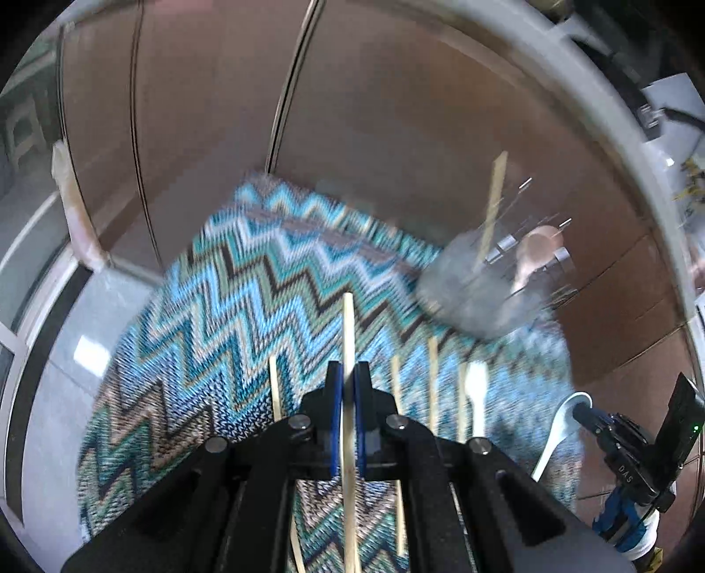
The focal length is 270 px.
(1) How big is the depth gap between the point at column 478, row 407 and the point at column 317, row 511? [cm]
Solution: approximately 9.8 cm
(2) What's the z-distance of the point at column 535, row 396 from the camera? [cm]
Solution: approximately 29.6 cm
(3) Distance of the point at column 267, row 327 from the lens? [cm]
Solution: approximately 22.7 cm
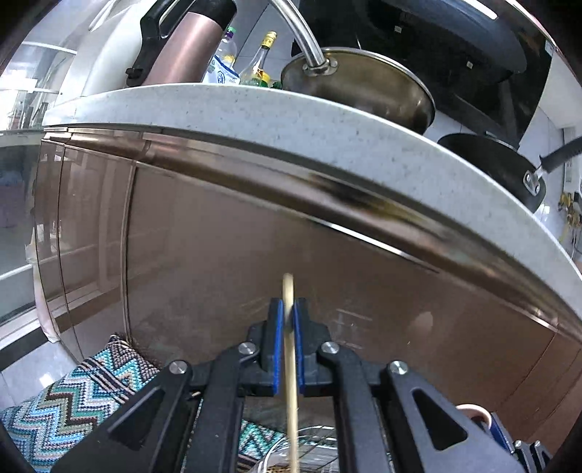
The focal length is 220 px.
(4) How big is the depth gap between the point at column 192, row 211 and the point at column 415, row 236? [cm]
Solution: approximately 3.4 cm
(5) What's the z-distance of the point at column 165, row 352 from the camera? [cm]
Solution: approximately 22.3 cm
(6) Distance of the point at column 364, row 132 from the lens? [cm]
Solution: approximately 12.3 cm
